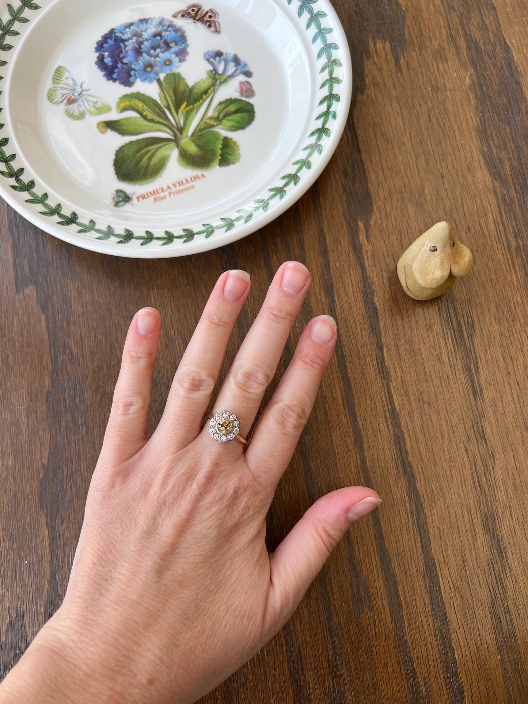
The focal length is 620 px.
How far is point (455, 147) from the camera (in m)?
0.320
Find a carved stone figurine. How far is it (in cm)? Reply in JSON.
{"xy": [433, 263], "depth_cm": 27.1}
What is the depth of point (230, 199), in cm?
31.0
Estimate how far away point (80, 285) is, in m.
0.311
